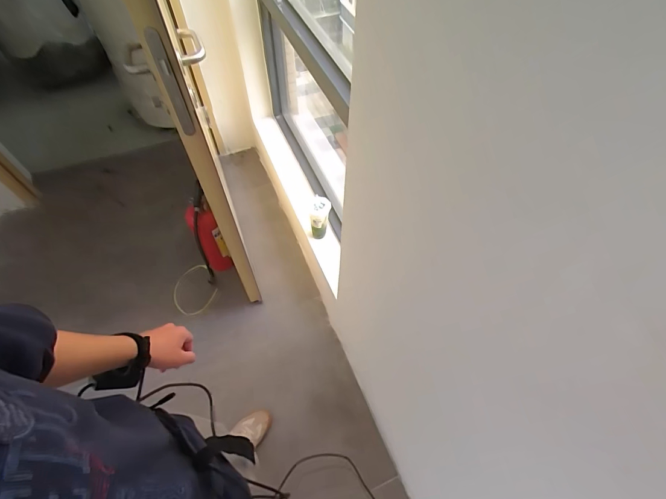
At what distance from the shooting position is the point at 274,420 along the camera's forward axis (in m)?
1.331

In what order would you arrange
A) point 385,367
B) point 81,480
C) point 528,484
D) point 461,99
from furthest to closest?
1. point 385,367
2. point 528,484
3. point 461,99
4. point 81,480

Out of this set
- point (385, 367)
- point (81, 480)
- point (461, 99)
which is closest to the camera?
point (81, 480)

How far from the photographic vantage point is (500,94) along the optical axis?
92.0 centimetres

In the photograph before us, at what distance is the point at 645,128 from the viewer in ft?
3.198

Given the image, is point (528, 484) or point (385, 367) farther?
point (385, 367)

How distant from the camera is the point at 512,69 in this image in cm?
87.2

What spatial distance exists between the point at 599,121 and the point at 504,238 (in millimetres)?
480

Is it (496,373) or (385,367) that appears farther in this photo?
(385,367)

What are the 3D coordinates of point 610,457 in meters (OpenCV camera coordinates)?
(0.926, 0.694, 1.181)

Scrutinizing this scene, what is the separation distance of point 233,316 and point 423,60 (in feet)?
4.028

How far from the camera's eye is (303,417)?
4.404ft

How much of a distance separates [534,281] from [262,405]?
1167 mm

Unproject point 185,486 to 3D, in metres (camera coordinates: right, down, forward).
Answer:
(-0.165, 0.265, 0.396)

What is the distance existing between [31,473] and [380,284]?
54.82 inches

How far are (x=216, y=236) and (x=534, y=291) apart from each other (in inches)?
51.11

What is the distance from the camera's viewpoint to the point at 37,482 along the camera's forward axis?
0.219m

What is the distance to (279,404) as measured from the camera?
53.66 inches

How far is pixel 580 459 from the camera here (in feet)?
4.020

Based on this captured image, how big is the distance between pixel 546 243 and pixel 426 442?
37.46 inches

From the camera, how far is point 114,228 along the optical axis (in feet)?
6.435

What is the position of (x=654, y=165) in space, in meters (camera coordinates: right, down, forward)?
(0.964, -0.253, 1.061)

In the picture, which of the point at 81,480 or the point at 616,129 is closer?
the point at 81,480
